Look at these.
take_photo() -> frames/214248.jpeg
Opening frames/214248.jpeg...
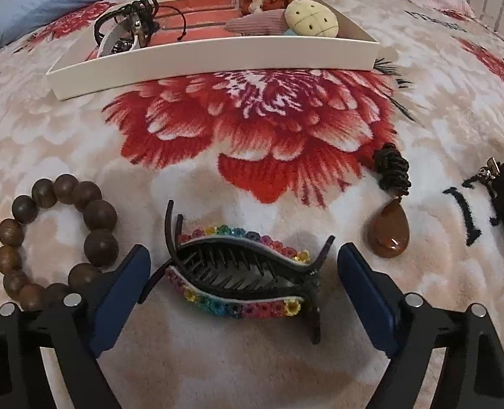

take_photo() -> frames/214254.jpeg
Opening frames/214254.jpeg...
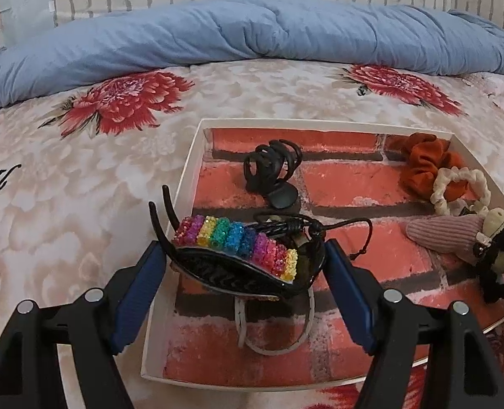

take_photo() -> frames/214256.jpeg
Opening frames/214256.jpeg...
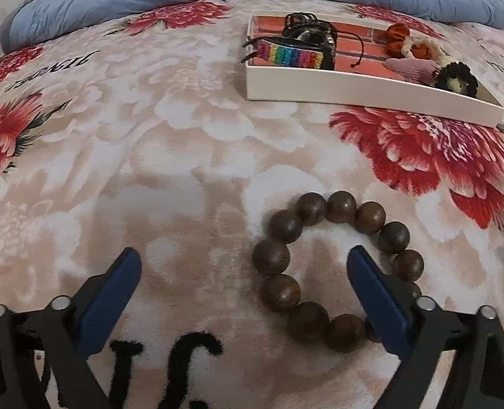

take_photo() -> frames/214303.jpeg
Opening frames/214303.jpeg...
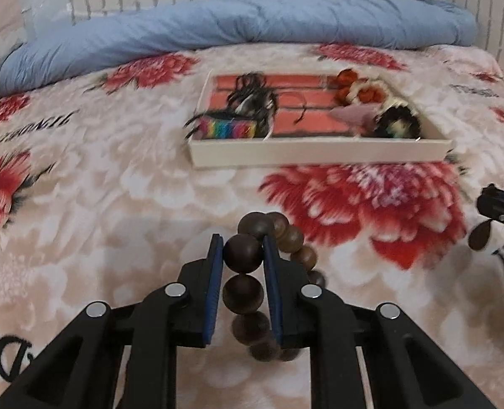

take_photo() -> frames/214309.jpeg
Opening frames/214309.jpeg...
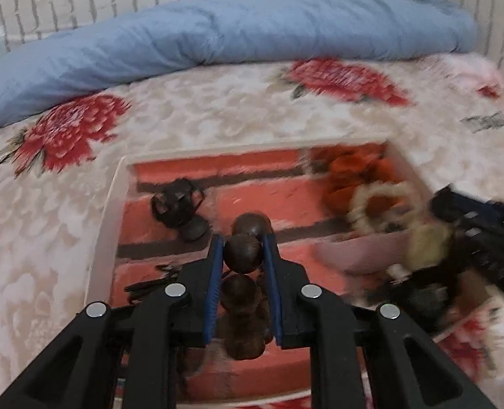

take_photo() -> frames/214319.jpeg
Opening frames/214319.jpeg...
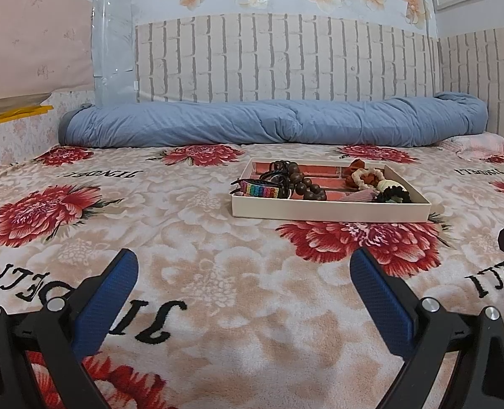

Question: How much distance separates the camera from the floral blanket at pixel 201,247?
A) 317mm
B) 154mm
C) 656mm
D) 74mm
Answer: A

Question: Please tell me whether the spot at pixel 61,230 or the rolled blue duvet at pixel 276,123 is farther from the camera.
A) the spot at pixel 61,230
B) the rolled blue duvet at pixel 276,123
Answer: B

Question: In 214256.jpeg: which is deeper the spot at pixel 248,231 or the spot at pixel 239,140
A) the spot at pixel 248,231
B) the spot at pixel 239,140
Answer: B

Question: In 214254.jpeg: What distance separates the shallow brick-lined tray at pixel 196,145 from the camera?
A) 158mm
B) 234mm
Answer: B

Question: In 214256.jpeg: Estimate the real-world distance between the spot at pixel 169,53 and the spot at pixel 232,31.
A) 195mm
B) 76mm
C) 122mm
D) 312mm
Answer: C

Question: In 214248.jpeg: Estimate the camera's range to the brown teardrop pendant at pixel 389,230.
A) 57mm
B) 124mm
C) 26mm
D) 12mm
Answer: B

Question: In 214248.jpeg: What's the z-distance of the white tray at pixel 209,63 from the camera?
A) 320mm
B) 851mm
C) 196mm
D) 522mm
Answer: C

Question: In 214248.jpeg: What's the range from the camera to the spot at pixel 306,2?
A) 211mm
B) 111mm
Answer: A

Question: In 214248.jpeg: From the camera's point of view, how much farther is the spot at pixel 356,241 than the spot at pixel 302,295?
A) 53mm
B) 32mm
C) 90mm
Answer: B

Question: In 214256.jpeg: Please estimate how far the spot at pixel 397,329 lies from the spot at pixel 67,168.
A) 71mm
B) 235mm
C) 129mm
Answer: B

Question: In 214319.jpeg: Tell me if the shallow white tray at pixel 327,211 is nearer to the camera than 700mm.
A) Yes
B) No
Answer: A

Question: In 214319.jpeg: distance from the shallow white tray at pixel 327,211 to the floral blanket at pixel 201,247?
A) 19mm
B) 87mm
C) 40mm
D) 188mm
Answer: D

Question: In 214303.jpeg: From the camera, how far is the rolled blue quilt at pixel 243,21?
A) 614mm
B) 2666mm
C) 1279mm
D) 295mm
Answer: A

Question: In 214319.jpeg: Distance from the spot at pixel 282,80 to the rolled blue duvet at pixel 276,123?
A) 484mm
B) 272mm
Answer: A

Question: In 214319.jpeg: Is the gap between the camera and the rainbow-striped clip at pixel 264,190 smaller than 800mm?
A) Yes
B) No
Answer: A

